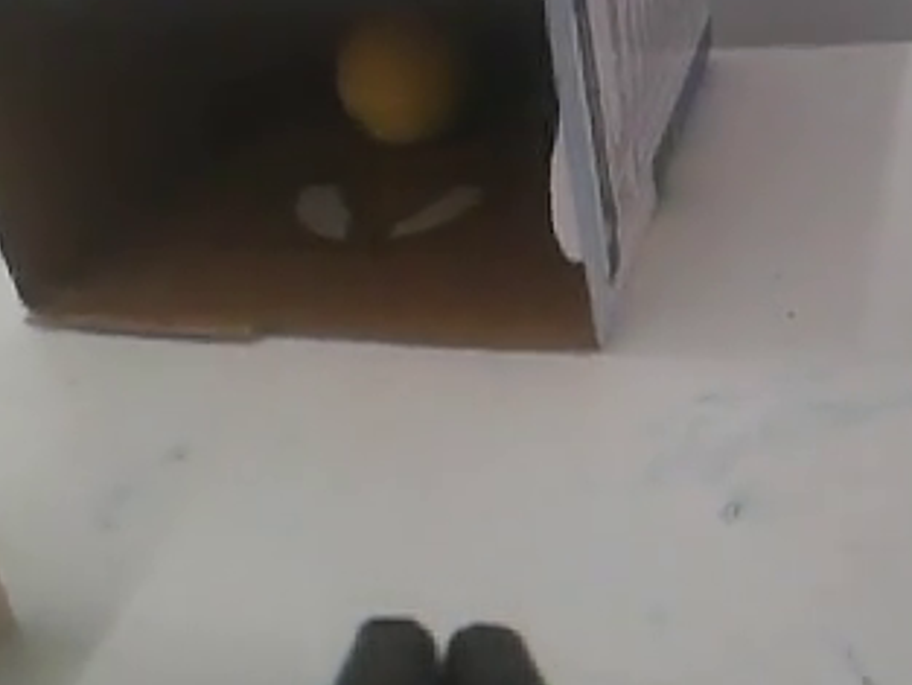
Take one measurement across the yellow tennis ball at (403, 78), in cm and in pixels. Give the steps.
Actual size ≈ 5.6 cm
Edges: (339, 78), (464, 78)
Size in the image = 464 - 339 = 125 px
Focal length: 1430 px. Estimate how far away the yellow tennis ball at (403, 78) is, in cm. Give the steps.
Distance = focal length * actual size / size in the image = 1430 * 5.6 / 125 = 64.1 cm
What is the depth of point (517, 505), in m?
0.435
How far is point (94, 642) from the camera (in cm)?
42.1
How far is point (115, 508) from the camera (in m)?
0.471
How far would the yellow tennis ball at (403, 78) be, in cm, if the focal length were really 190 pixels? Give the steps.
Distance = focal length * actual size / size in the image = 190 * 5.6 / 125 = 8.5 cm
